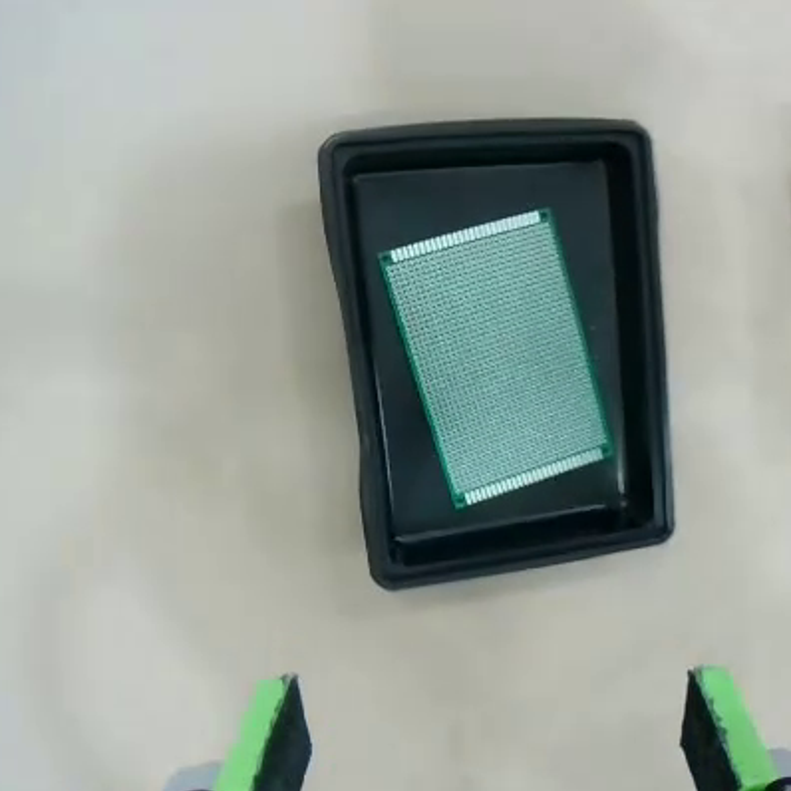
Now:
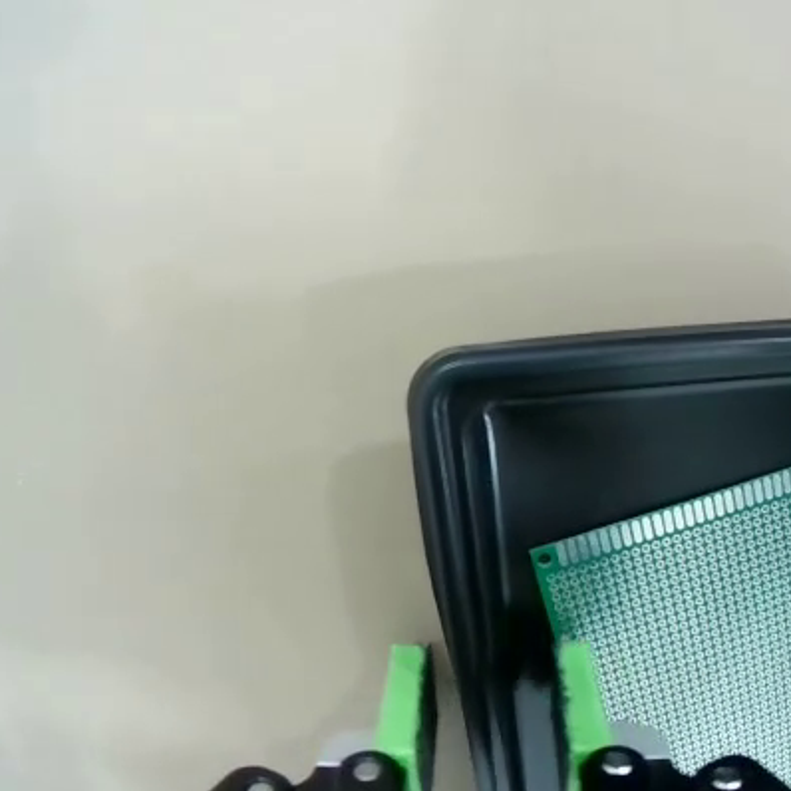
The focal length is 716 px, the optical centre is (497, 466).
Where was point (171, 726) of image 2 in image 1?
[168, 379]
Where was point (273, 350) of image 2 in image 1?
[249, 158]
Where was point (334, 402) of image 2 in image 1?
[278, 182]
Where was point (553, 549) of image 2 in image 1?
[389, 253]
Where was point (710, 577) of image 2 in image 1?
[477, 273]
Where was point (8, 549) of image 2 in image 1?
[85, 272]
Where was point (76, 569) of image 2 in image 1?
[126, 279]
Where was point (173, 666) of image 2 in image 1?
[175, 335]
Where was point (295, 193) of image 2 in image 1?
[264, 87]
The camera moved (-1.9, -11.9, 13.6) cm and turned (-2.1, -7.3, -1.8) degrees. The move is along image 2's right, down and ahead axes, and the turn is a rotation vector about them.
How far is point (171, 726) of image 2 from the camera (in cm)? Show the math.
In image 1: (168, 379)
Lens distortion: too large to triangulate
Depth by eye ≈ 16.4 cm
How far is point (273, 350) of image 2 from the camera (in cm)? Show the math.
In image 1: (249, 158)
Lens distortion: too large to triangulate
Depth by eye ≈ 14.3 cm
